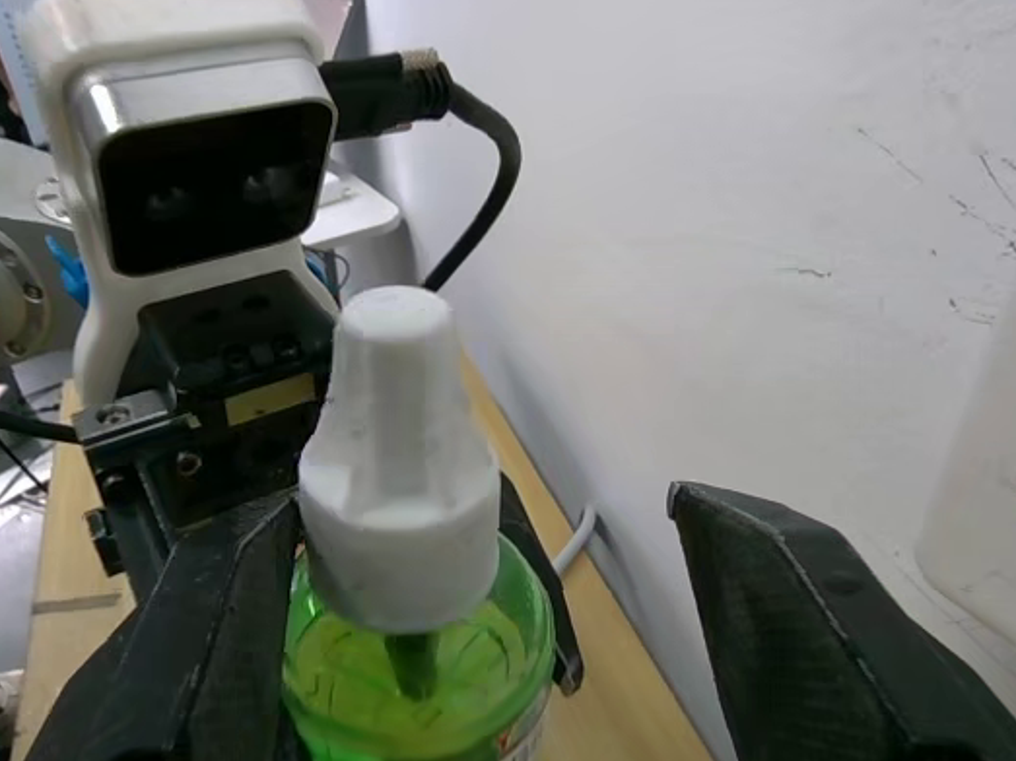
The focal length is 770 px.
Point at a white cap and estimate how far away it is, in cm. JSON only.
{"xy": [397, 455], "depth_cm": 9.1}
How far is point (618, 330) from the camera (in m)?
0.39
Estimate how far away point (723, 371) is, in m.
0.31
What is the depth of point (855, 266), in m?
0.23
